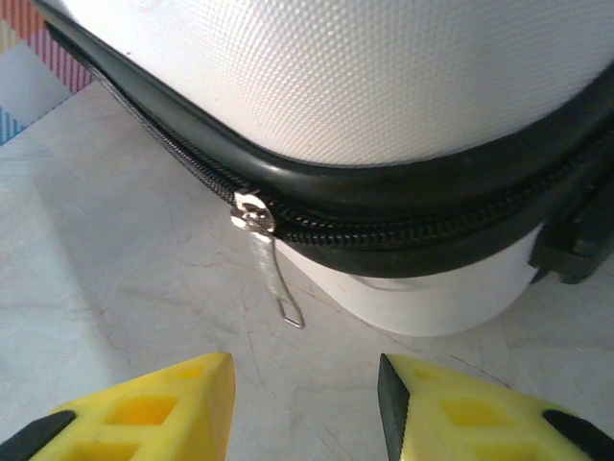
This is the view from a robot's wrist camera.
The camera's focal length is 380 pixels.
**So how far away from us is the luggage seen at 365,77 in this picture?**
6.0 cm

**Give me the depth of the spot at 70,76.**
57.7 cm

**Estimate the camera's range to the spot at 304,124.**
7.0 cm

